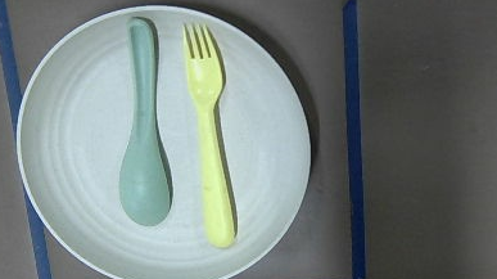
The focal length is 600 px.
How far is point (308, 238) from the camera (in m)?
0.457
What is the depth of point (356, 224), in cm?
45.4
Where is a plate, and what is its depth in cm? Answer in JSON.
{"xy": [75, 109], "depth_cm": 42.6}
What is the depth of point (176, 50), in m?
0.415
